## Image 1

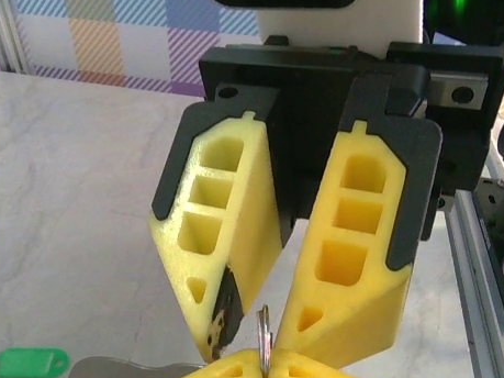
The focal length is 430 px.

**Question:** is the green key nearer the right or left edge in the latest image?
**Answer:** left

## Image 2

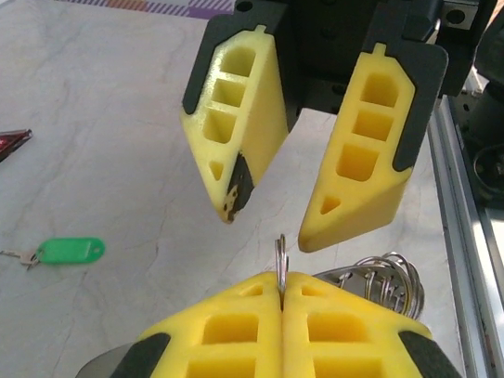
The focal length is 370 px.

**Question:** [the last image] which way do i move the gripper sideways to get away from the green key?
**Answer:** right

